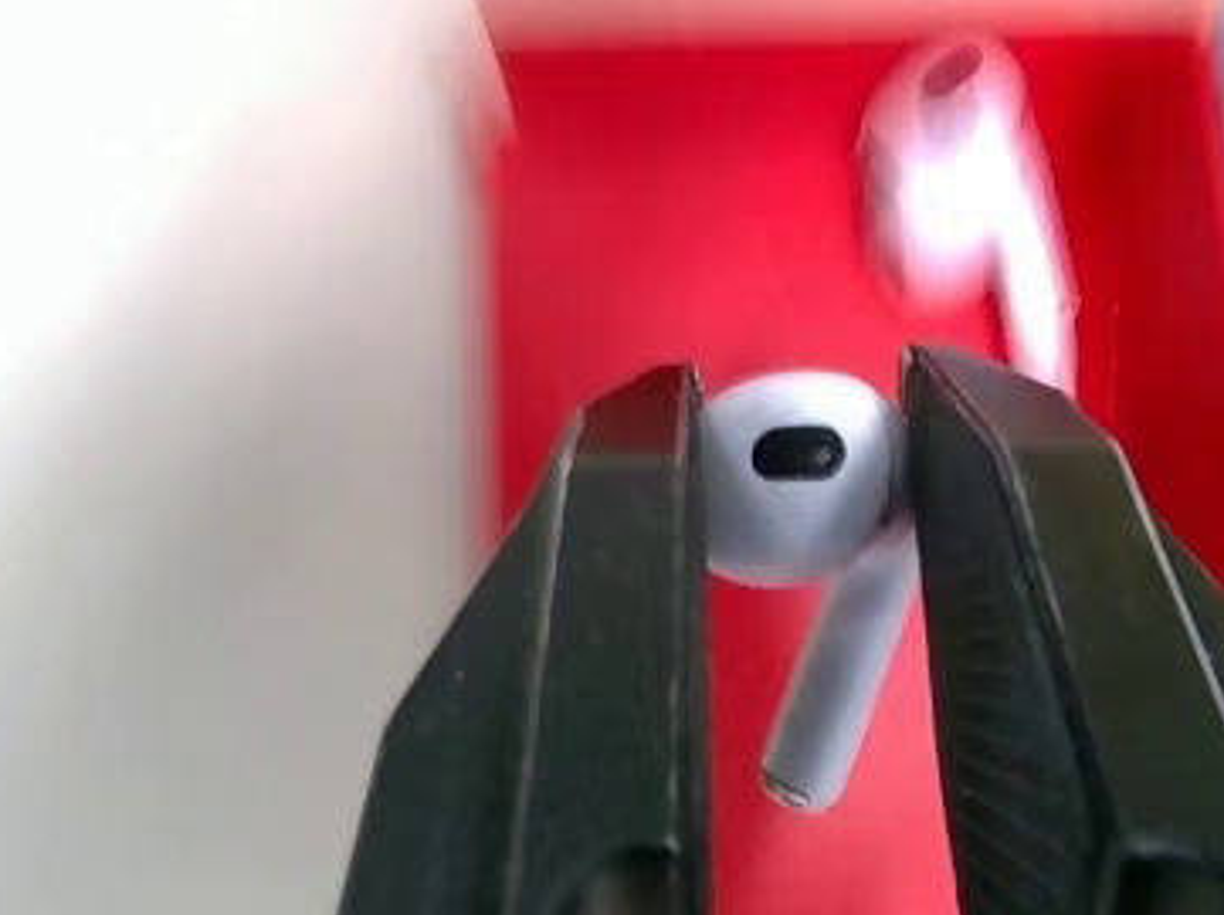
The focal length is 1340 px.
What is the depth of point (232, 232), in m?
0.164
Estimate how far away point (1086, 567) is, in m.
0.068
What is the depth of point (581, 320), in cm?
16.4
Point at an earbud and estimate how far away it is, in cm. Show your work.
Position in the image: (961, 198)
Edges: (877, 243), (1056, 207)
Apparent span = sqrt((1056 - 877)^2 + (243 - 207)^2) = 183 px
Real span: about 2.3 cm
Depth = focal length * real span / apparent span = 1340 * 2.3 / 183 = 16.8 cm
